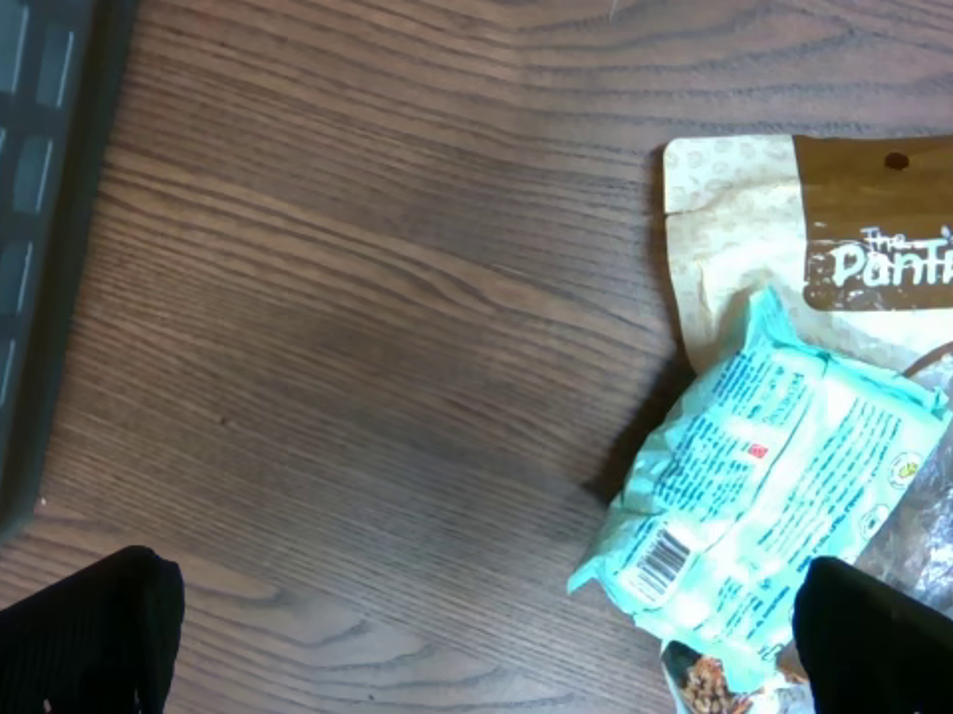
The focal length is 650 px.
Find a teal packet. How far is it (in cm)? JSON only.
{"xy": [781, 459], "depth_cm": 21.0}
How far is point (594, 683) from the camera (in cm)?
27.6
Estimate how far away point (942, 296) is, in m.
0.203
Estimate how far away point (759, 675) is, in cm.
22.1
